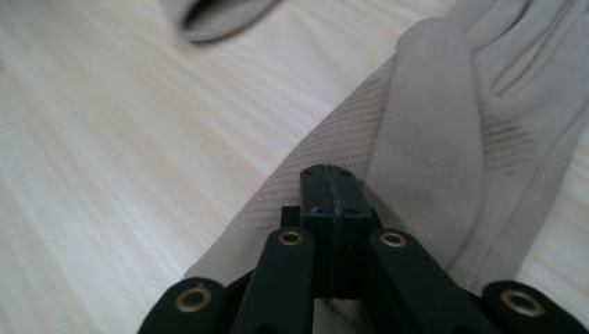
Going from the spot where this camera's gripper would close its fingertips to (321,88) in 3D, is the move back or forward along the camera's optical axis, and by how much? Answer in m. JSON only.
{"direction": "forward", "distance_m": 0.025}

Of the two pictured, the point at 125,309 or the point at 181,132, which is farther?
the point at 181,132

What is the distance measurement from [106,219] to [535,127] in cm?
16.3

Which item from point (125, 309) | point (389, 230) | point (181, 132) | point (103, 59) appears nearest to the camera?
point (389, 230)

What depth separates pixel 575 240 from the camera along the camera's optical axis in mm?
105

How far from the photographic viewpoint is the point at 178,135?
5.32 inches

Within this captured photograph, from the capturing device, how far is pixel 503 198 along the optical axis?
93 millimetres

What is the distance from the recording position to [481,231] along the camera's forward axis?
90 millimetres

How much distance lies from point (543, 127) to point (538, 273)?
4.8 centimetres

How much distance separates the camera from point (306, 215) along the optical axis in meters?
0.074

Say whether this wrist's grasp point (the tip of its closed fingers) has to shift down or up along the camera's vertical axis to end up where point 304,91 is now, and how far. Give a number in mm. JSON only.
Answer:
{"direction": "up", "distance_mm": 41}

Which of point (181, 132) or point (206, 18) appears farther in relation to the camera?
point (206, 18)

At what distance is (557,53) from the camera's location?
0.375 ft

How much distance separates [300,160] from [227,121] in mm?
48

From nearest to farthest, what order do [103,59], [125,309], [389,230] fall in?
[389,230], [125,309], [103,59]

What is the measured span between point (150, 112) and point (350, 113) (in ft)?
0.306

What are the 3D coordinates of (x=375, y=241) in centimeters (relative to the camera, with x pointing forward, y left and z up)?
(6.8, -1.8, -1.7)

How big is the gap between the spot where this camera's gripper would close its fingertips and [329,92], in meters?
0.047

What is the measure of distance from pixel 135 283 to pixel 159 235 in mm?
19

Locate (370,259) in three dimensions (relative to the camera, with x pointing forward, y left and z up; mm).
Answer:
(66, -17, -20)

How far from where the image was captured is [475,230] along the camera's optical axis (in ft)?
0.297

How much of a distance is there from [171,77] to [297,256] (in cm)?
12.2

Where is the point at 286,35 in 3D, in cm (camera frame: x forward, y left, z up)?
(15.1, 0.4, 6.6)

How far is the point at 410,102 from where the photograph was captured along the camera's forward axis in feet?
0.355

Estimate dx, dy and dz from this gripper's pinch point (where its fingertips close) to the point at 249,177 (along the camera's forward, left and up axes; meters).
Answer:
(0.012, 0.027, 0.002)

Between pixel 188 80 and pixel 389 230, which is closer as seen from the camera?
pixel 389 230

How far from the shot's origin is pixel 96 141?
5.46 inches
